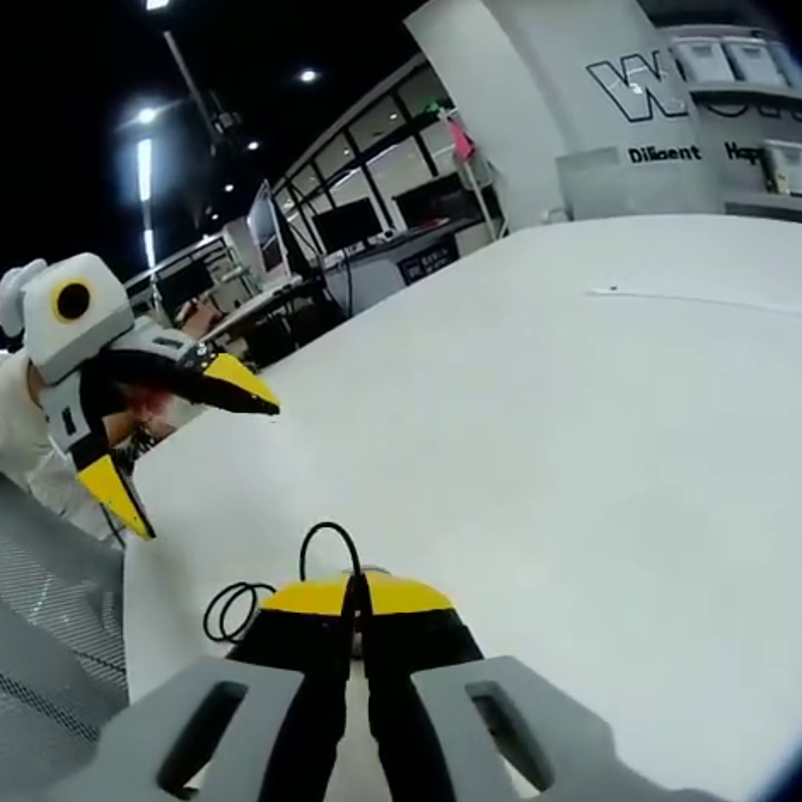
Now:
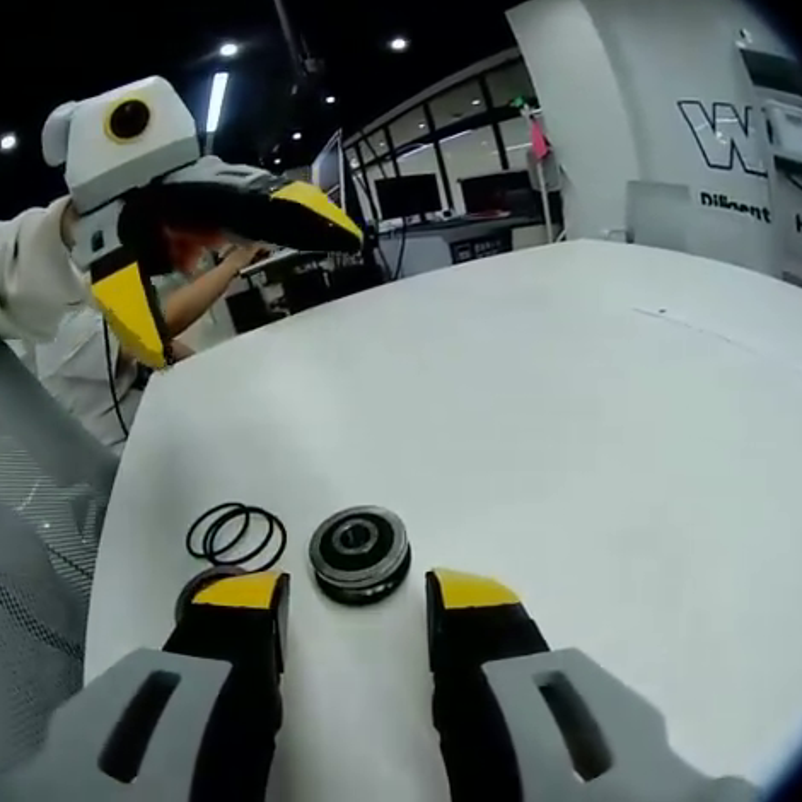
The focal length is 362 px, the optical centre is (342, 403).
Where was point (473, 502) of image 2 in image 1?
[460, 536]
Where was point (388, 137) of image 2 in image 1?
[316, 170]
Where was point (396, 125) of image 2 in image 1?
[322, 157]
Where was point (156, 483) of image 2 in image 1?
[162, 573]
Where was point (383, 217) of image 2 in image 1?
[327, 252]
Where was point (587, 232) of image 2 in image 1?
[527, 220]
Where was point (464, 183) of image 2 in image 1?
[399, 199]
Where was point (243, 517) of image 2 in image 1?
[250, 595]
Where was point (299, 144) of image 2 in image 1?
[231, 197]
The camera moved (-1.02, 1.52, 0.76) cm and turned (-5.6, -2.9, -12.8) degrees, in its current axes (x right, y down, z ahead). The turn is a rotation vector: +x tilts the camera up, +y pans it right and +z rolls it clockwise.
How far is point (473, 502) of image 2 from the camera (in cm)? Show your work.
Match in image 1: (460, 536)
Lens distortion: too large to triangulate
Estimated depth ≈ 16.4 cm
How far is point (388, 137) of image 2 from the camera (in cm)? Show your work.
Match in image 1: (316, 170)
Lens distortion: too large to triangulate
Estimated depth ≈ 387.2 cm
